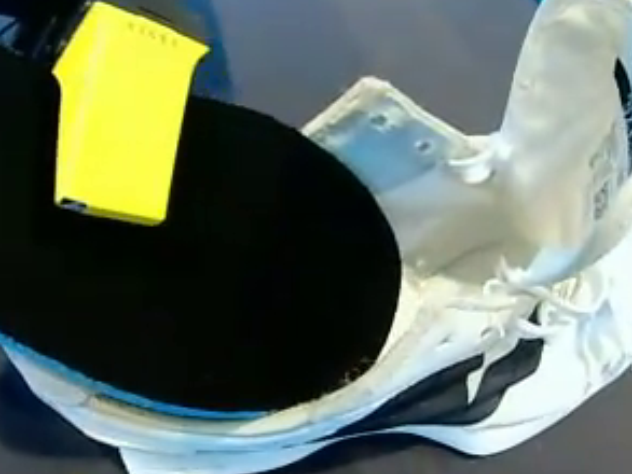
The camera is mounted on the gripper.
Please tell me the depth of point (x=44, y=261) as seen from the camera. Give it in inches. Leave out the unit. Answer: 2.8
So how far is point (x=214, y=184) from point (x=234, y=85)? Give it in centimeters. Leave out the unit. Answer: 23.2
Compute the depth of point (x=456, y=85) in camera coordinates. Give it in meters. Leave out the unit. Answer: 0.316
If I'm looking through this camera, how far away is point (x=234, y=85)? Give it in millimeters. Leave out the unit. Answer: 305
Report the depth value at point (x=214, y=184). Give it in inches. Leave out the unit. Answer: 3.8
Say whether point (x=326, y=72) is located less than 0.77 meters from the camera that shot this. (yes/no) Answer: yes
